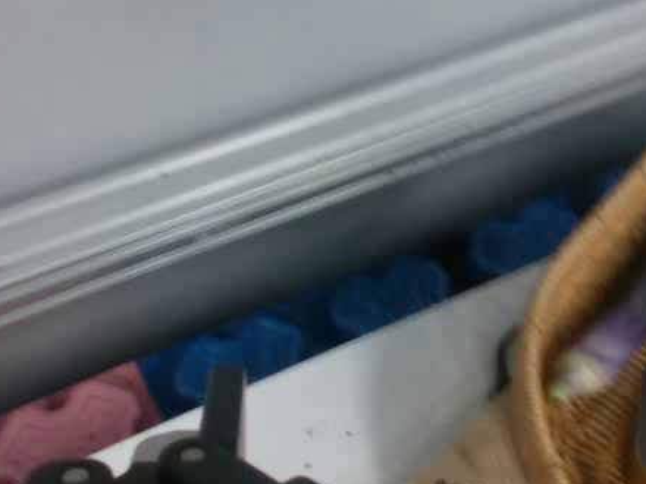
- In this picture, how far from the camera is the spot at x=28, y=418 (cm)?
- The camera is 71 centimetres from the spot at x=28, y=418.
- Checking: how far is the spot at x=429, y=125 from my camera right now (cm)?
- 62 centimetres, roughly.
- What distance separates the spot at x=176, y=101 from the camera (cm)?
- 57 centimetres.
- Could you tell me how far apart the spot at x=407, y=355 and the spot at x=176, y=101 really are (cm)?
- It's about 22 centimetres.
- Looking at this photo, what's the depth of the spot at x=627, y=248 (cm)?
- Looks like 54 centimetres.
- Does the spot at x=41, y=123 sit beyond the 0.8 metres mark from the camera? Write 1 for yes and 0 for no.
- 0
